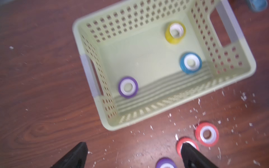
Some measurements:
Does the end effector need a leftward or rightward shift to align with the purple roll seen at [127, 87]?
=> Left, that's it.
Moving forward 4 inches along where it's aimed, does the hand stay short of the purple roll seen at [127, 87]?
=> yes
